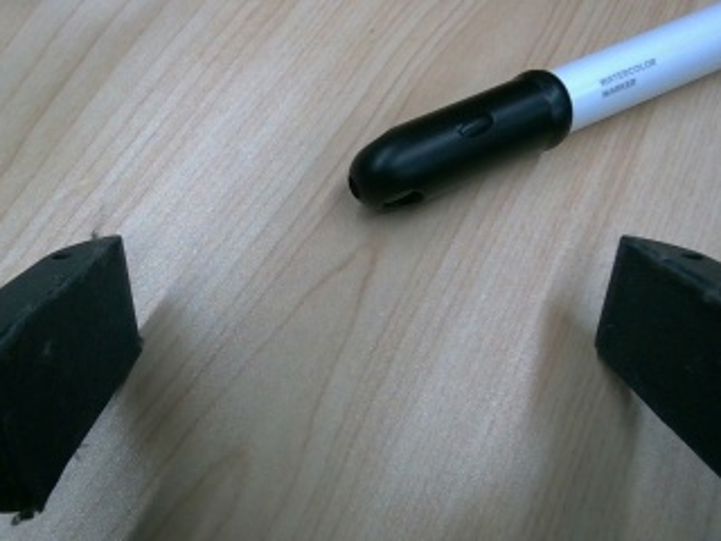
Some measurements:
- Find the real distance, not the image one, between the spot at (59, 357) and the black-capped marker seen at (575, 102). (in centimetres)
= 10.5
- Find the real distance, not the image one, between the spot at (463, 235) and the spot at (478, 431). (in centimetres)
= 4.0
- Find the real distance, not the image one, between the spot at (289, 251) and the spot at (19, 93). (in centimetres)
= 8.0
- Find the real distance, not the image one, between the spot at (670, 312) and the spot at (717, 23). (in centimetres)
= 8.1
- Depth estimate for the spot at (463, 235), please. (in centimetres)
= 10.6
- Tell me: the spot at (478, 431) or the spot at (717, 23), which is nearer the camera?
= spot at (478, 431)
